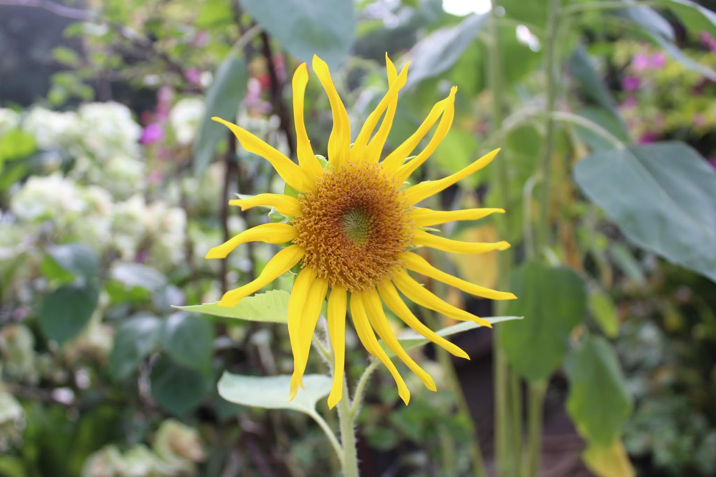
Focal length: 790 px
[request] nearer the camera? the spot at (690,240) or the yellow petal at pixel (336,339)
[reply] yellow petal at pixel (336,339)
[request] I'd like the distance from the camera to the sunflower. I need it in cm. Number only.
[reply] 36.3
[request] I need to know: is the spot at (661,226) nearer the camera than the drooping leaf at pixel (447,331) is?
[reply] no
[request] What depth does the camera see the spot at (343,25) at? I need it in cm. Number only.
[reply] 48.7
[request] Using depth, how far is the sunflower at pixel (358,230) from the drooping leaf at pixel (447,331)? I need it in cm. Number only.
[reply] 6.4
